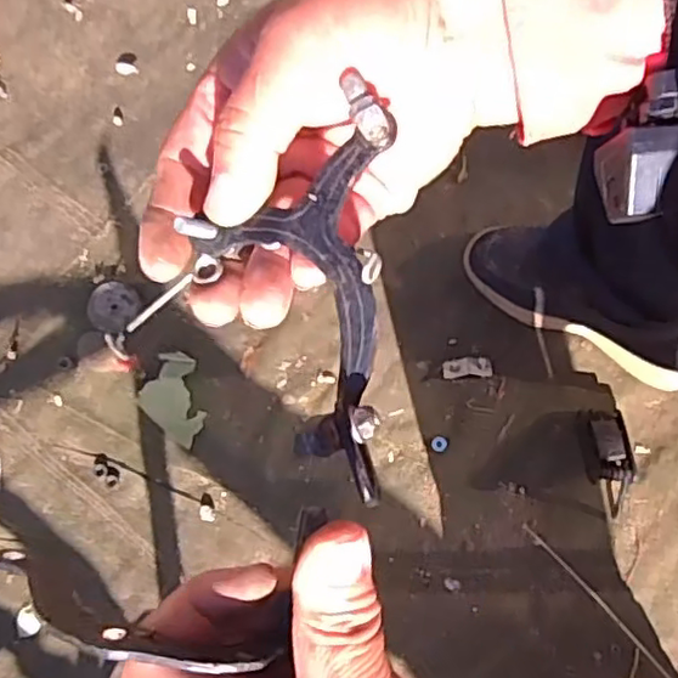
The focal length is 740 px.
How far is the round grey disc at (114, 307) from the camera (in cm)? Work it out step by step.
Edge pixels: (86, 306), (142, 306)
True span: about 6.3 cm
Span in pixels = 142 - 86 = 56 px
Distance from the camera = focal length * true span / span in pixels = 740 * 6.3 / 56 = 83.2 cm
